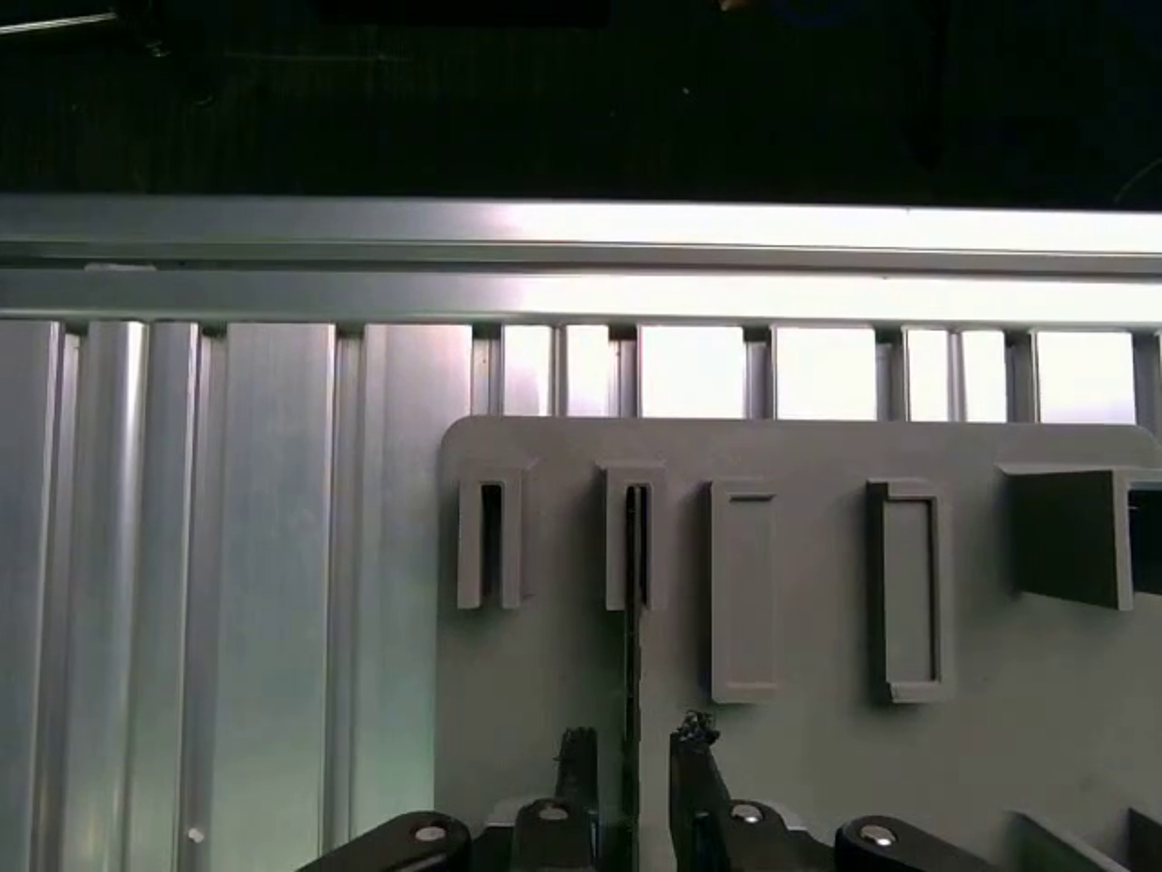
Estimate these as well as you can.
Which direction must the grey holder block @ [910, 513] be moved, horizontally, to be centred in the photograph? left
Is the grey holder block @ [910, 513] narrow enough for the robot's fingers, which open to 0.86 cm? no
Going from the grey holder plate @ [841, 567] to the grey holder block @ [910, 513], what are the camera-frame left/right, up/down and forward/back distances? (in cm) right: 1.6 cm, up: 1.6 cm and back: 0.8 cm
